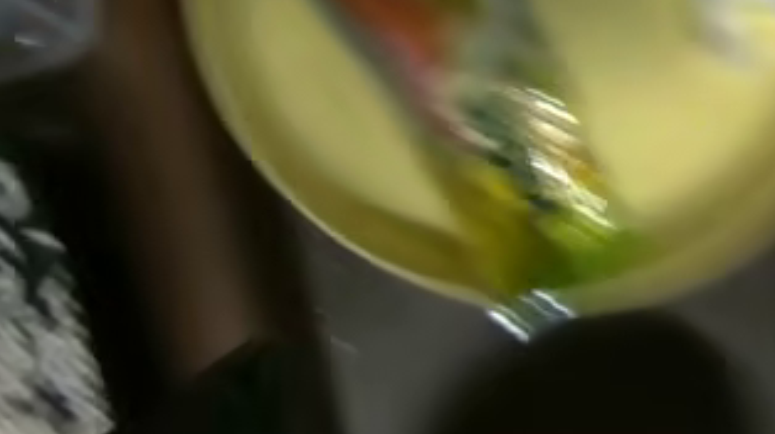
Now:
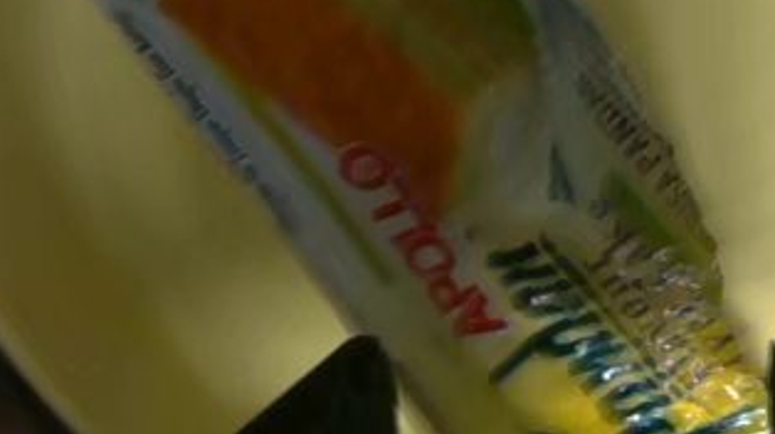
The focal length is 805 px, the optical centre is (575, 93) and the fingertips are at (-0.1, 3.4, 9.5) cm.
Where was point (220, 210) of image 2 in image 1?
[330, 75]
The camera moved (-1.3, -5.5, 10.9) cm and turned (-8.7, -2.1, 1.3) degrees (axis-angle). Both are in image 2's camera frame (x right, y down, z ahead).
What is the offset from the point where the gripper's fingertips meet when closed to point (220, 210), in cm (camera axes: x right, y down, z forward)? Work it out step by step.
Same point in image 1: (330, 75)
Lens distortion: small
With the camera's turn undone = (330, 75) rotated by (8.7, 2.1, -1.3) degrees = (357, -43)
Parallax in y = -43 − 210 = -253 px
Pixels from centre = -43 − 93 = -136 px
Depth = (focal length × move down − pixels from centre × move ahead) / parallax = (805 × (-5.5) − (-136) × 10.9) / (-253) = (-4427.5 − (-1482.4)) / (-253) = -2945.1 / (-253) = 11.6 cm
Right of the camera = (x − centre x) × depth / focal length = (220 − 575) × 11.6 / 805 = -5.1 cm
Down from the camera = (y − centre y) × depth / focal length = (210 − 93) × 11.6 / 805 = 1.7 cm
Offset = (right, down, depth) − fingertips = (-5.1, 1.7, 11.6) − (-0.1, 3.4, 9.5) = (-5.0, -1.7, 2.1) cm
Would closing now pinch that exact spot? no
